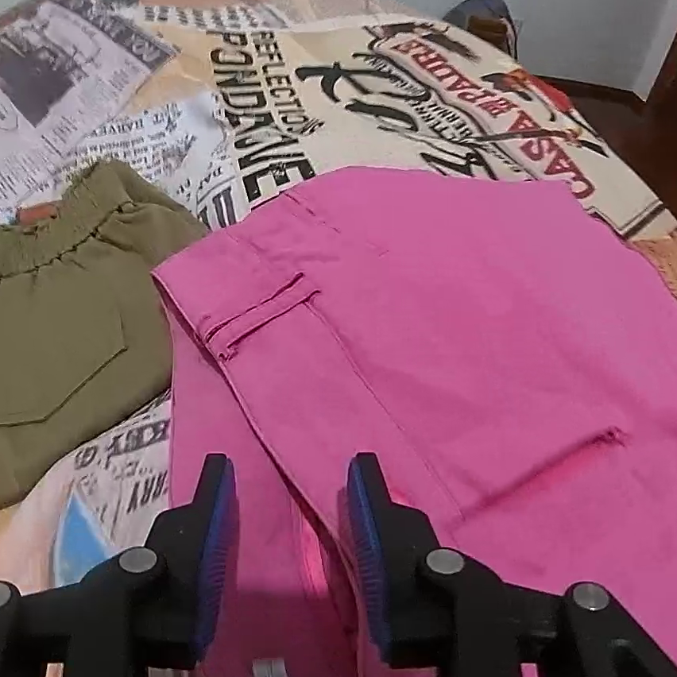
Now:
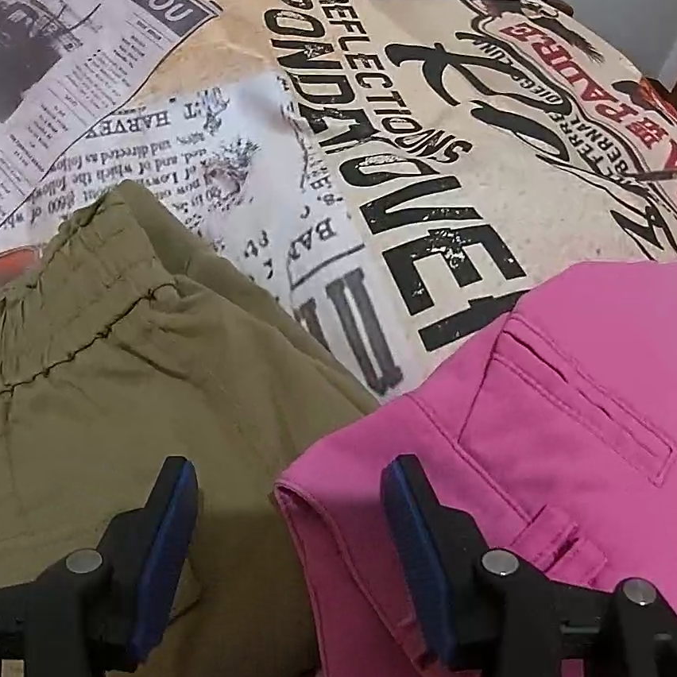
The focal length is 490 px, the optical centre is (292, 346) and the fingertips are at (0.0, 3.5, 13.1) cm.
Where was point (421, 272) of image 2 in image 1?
[259, 182]
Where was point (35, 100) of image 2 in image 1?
[57, 112]
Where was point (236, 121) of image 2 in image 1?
[185, 123]
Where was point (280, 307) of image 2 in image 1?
[189, 214]
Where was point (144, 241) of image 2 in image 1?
[119, 184]
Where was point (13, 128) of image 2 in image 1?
[42, 130]
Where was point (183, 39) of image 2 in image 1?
[153, 72]
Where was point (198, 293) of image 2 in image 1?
[143, 204]
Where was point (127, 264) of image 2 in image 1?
[108, 195]
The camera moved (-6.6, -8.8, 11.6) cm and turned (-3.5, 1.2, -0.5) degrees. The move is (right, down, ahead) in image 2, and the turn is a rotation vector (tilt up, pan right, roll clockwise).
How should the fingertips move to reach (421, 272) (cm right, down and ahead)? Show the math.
In image 1: (259, 182)
Lens distortion: small
With the camera's turn undone = (259, 182) rotated by (3.5, -1.2, 0.5) degrees = (249, 147)
Parallax in x = 249 - 421 = -172 px
Pixels from centre = 249 - 292 = -43 px
Depth = (focal length * move right - pixels from centre * move ahead) / parallax = (490 * (-6.6) - (-43) * 11.6) / (-172) = (-3234 - (-498.8)) / (-172) = -2735.2 / (-172) = 15.9 cm
Right of the camera ≈ 4.3 cm
Down from the camera ≈ -2.5 cm
From the fingertips = (right, down, depth) - fingertips = (4.3, -2.5, 15.9) - (0.0, 3.5, 13.1) = (4.3, -6.0, 2.8) cm
If I closed now, would that point be between the fingertips? no
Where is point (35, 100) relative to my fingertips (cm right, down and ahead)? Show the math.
In image 1: (57, 112)
Lens distortion: too large to triangulate
Estimated depth ≈ 22.9 cm
Right of the camera ≈ -14.9 cm
Down from the camera ≈ -14.3 cm
From the fingertips = (right, down, depth) - fingertips = (-14.9, -14.3, 22.9) - (0.0, 3.5, 13.1) = (-14.9, -17.8, 9.8) cm
If I closed now, would that point be between the fingertips? no
